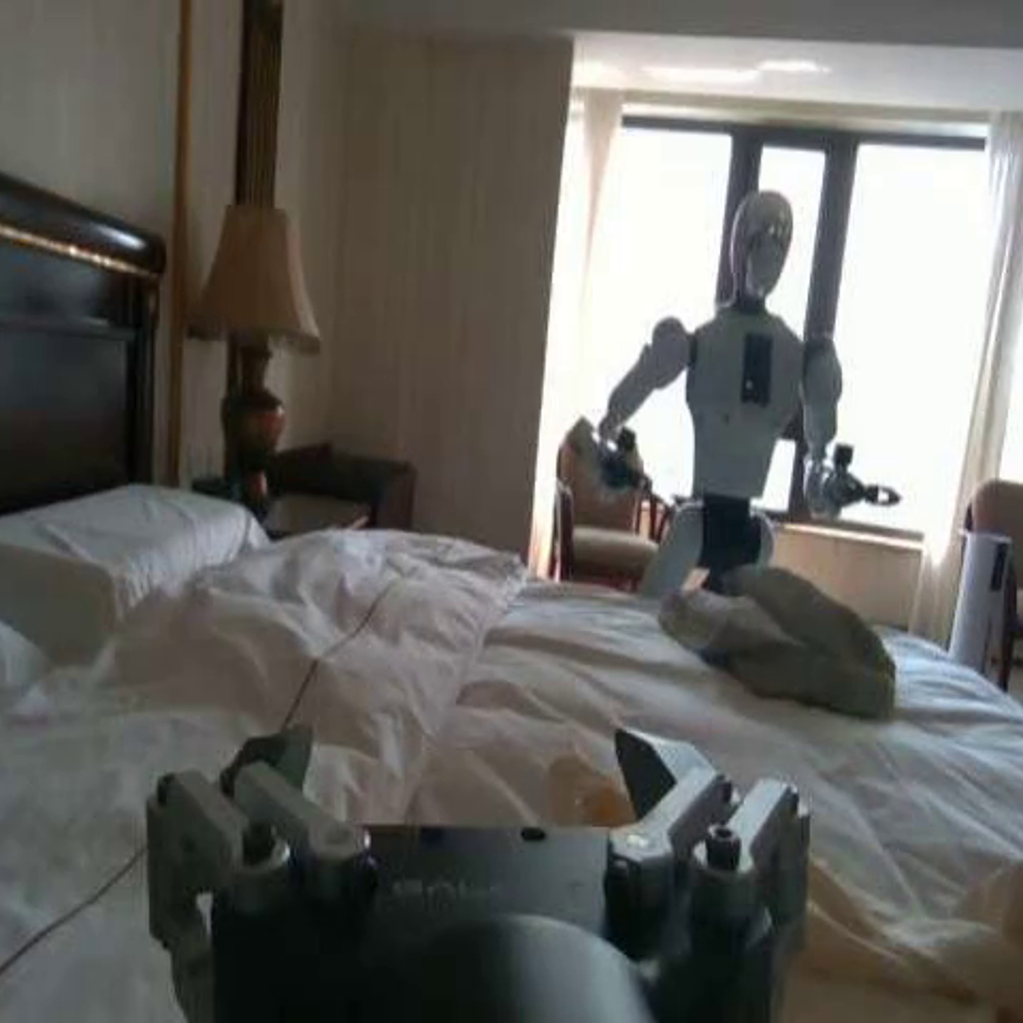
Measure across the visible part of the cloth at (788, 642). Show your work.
Actual size: about 39.1 cm
Edges: (712, 593), (891, 708)
Size in pixels = sqrt((891 - 712)^2 + (708 - 593)^2) = 213 px
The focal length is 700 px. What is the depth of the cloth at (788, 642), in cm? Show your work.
Distance = focal length * actual size / size in pixels = 700 * 39.1 / 213 = 128.5 cm
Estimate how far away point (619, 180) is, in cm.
447.5
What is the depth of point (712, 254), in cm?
445.0
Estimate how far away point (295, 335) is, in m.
2.226
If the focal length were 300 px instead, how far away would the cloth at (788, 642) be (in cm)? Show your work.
Distance = focal length * actual size / size in pixels = 300 * 39.1 / 213 = 55.1 cm
